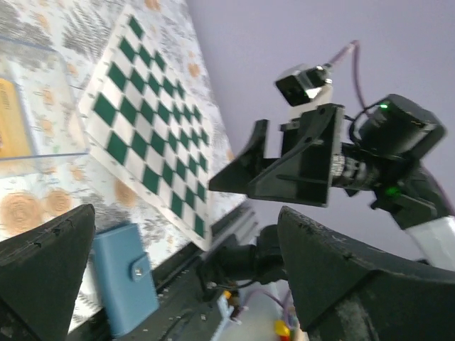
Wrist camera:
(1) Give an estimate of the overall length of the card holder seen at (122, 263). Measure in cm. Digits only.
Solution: 10.5
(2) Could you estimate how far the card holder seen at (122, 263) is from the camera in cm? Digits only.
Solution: 32.6
